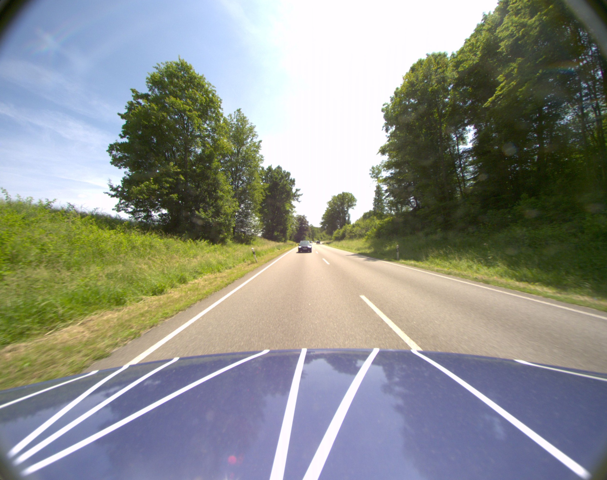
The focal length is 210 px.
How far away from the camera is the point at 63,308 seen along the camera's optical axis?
4327 millimetres

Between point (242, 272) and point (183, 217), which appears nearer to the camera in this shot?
point (242, 272)

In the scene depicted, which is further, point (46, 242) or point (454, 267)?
point (454, 267)

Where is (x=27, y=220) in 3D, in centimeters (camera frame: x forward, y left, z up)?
(945, 1228, 98)

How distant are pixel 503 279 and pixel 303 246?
1996cm

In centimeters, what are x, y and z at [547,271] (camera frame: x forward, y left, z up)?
(853, -970, -115)

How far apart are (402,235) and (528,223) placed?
17.6m

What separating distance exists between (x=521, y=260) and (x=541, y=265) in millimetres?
879

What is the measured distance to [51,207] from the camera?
12.4 meters

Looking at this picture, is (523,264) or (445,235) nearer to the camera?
(523,264)

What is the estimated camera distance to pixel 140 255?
1065 centimetres

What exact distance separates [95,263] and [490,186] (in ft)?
109

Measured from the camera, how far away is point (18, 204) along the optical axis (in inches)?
458

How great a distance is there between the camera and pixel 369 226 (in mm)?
51689

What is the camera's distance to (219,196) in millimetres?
19567

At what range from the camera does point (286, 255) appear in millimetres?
23014

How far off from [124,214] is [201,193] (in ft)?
18.5

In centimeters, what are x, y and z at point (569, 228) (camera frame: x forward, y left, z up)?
(1028, -1277, 67)

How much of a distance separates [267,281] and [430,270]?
24.9 feet

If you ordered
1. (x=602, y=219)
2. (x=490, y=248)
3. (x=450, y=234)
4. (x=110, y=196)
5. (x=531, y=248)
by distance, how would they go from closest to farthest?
(x=602, y=219), (x=531, y=248), (x=490, y=248), (x=110, y=196), (x=450, y=234)

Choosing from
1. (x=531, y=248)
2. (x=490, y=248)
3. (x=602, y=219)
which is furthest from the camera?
(x=490, y=248)

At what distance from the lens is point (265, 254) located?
24.1m

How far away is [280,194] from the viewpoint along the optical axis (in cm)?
5155
